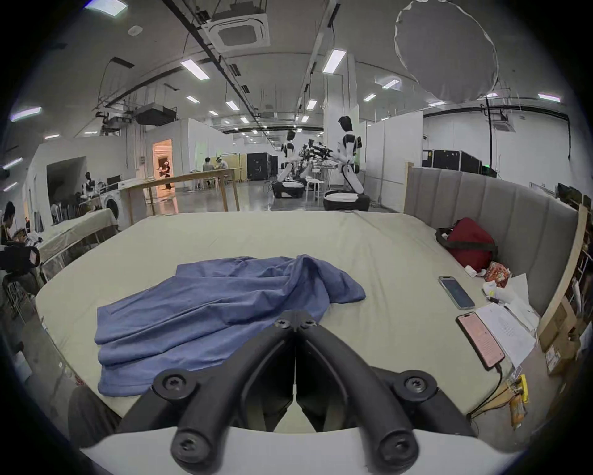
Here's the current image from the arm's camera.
Of the surface at (268, 305) and the surface at (422, 105), the more remote from the camera is the surface at (422, 105).
Along the camera's viewing axis, the surface at (341, 96) is 4.490 metres out.
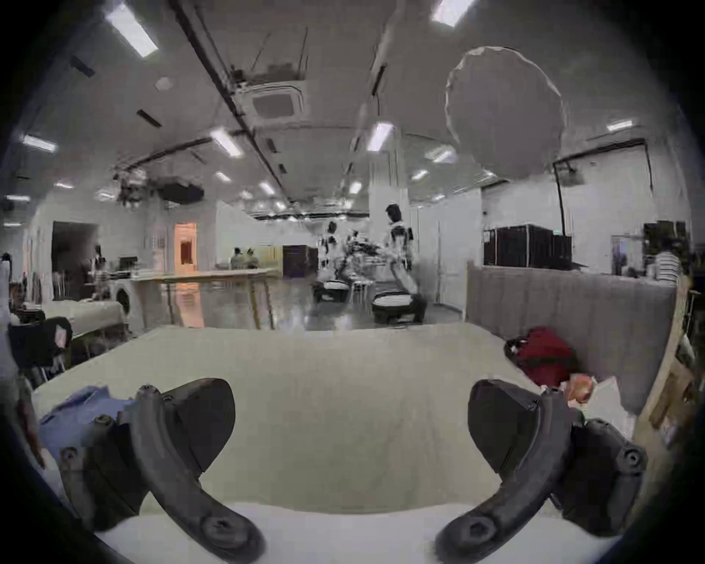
Of the surface at (448, 329) and the surface at (219, 345), the more remote from the camera is the surface at (448, 329).
Along the camera's viewing axis, the surface at (373, 303) is 2.653 metres out.
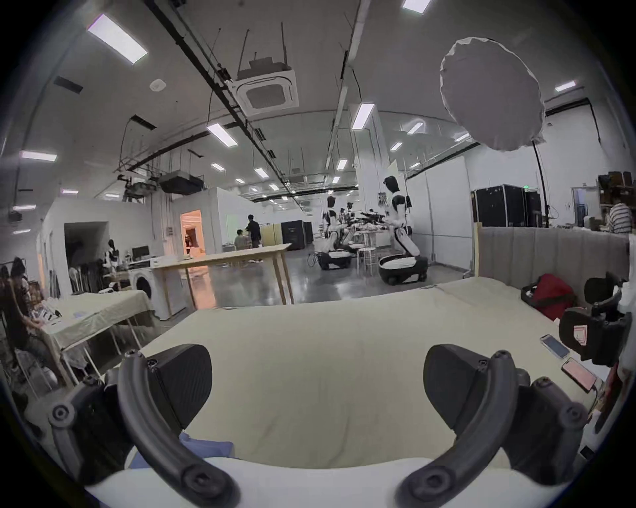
Of the surface at (460, 160) and the surface at (373, 189), the more remote from the camera is the surface at (373, 189).
Along the camera's viewing axis, the surface at (309, 153) is 7.796 metres out.
